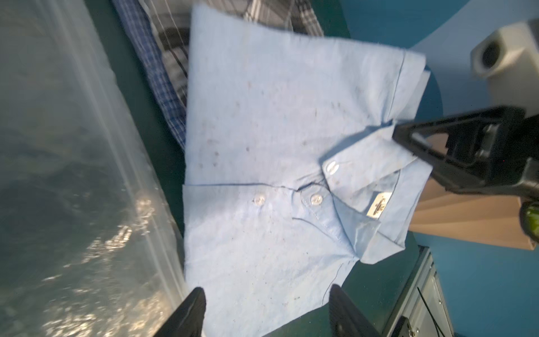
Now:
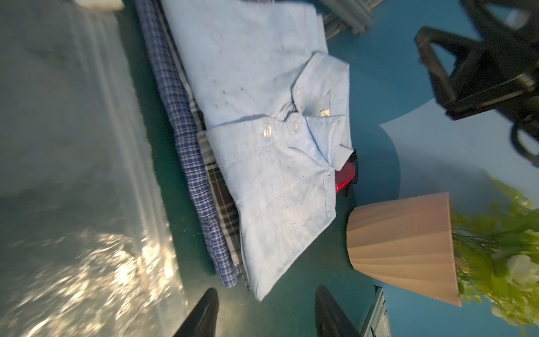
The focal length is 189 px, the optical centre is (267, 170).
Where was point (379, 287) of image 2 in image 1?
[425, 247]
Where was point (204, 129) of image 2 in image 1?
moved
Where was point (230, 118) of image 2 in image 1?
moved
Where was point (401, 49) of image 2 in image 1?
out of view
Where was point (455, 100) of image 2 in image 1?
moved
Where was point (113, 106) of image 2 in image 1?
[88, 51]
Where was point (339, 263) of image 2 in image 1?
hidden
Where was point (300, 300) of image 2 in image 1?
hidden
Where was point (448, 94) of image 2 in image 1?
moved
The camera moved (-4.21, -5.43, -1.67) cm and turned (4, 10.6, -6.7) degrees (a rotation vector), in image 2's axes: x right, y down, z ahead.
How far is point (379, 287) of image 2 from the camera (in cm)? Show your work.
Match in image 1: (425, 247)
Lens distortion: small, but non-square pixels can throw off triangulation
Depth ≈ 55.8 cm
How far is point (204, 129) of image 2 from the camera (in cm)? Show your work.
Match in image 1: it moved, so can't triangulate
Depth ≈ 16.6 cm
